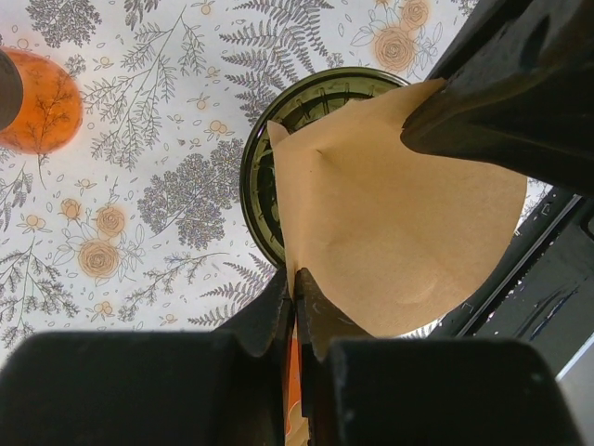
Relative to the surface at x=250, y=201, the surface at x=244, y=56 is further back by 18.5 centimetres.
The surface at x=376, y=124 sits 13.3 centimetres from the camera.
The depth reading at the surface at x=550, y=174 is 9.6 centimetres.
